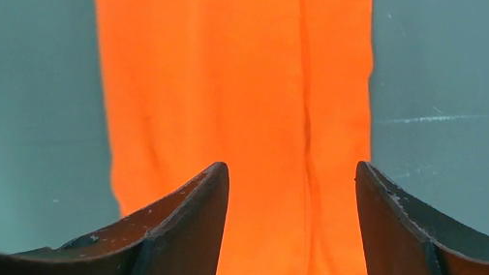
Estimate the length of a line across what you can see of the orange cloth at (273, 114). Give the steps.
Actual size ≈ 17.5 cm
Opposite edges: (108, 115), (369, 114)
Apparent size = sqrt((369 - 108)^2 + (115 - 114)^2) = 261 px
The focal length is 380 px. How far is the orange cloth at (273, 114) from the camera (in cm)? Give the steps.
Depth = focal length * actual size / apparent size = 380 * 17.5 / 261 = 25.5 cm
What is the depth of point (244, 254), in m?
0.251
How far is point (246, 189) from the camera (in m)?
0.251
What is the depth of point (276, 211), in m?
0.248
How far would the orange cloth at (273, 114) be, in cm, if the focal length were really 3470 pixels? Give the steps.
Depth = focal length * actual size / apparent size = 3470 * 17.5 / 261 = 232.7 cm
